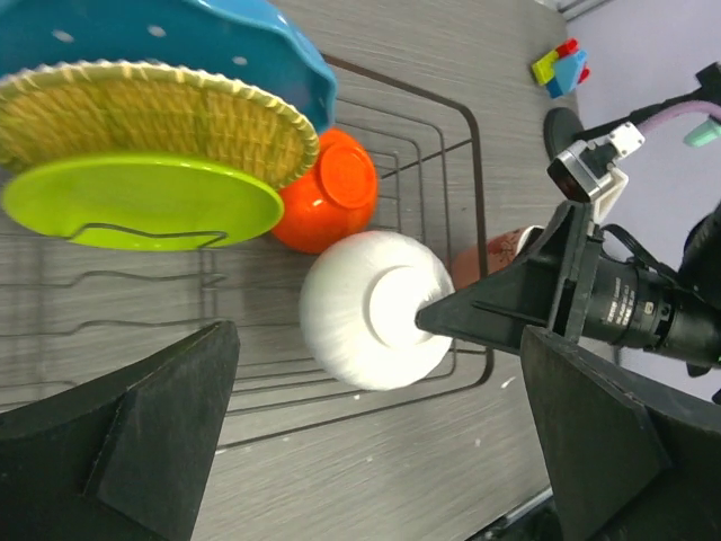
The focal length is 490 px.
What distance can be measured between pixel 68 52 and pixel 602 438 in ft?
0.91

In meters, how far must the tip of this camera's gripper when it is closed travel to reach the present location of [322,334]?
0.18

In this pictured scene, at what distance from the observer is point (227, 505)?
38.4cm

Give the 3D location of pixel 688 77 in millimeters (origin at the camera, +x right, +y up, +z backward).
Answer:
(489, 288, -694)

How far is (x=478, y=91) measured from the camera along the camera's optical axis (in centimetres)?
63.0

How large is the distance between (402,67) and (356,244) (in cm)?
30.8

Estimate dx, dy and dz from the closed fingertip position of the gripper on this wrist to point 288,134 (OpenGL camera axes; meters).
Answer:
(-0.046, 0.098, -0.137)

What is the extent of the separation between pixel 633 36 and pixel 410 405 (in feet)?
2.26

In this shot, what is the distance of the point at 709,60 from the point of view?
672 millimetres

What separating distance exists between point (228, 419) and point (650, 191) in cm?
71.0

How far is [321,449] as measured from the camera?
439mm

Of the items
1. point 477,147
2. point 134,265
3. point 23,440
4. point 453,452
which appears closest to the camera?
point 23,440

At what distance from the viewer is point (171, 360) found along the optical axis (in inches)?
4.25

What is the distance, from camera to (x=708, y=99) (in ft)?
1.89

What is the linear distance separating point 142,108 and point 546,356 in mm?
233

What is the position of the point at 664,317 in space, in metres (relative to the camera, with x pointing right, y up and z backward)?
(0.197, -0.030, -0.303)

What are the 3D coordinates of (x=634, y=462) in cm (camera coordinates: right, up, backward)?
(4.6, -3.2, -7.9)

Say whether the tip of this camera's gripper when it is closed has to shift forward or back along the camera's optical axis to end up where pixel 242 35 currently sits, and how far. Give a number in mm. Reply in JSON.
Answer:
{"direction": "forward", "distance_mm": 83}

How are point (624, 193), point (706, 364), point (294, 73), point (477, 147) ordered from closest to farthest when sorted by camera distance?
point (294, 73), point (706, 364), point (477, 147), point (624, 193)

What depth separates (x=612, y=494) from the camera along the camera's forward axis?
87 millimetres

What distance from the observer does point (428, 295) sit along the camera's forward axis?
0.32m

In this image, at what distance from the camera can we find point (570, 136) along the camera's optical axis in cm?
73.2

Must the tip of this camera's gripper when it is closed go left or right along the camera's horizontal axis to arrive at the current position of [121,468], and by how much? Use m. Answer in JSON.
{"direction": "left", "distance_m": 0.046}

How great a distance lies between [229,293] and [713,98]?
2.000ft

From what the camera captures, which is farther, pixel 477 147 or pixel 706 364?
pixel 477 147

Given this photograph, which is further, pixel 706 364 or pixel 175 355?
pixel 706 364
